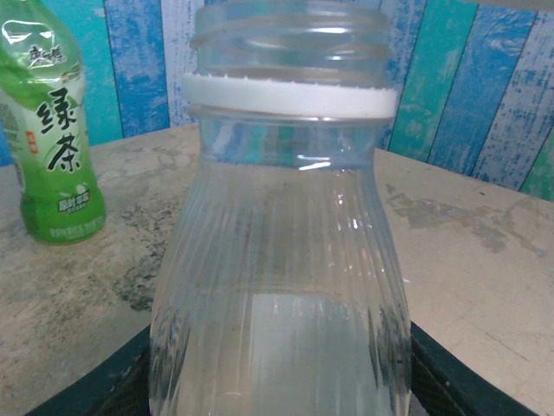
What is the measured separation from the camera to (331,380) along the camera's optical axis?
6.7 centimetres

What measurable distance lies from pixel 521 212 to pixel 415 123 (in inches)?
10.18

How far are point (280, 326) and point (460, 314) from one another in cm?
27.6

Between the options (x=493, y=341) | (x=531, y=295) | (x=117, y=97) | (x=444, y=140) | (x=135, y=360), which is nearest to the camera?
(x=135, y=360)

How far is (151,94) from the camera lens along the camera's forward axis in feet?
1.909

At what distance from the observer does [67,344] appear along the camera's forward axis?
0.223 meters

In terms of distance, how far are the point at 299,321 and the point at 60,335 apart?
0.756 ft

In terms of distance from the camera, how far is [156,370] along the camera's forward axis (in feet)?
0.231

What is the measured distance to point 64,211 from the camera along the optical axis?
0.292 meters

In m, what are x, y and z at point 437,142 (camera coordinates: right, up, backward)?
(0.301, 0.125, -0.637)

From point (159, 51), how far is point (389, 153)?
441mm

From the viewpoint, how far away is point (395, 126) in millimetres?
672

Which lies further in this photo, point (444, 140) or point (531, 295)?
point (444, 140)

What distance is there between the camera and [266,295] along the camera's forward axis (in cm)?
7.0

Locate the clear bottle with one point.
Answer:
(277, 260)

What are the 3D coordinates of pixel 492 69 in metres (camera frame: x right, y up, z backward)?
(0.349, 0.226, -0.546)

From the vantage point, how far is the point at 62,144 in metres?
0.271

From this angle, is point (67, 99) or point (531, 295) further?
point (531, 295)
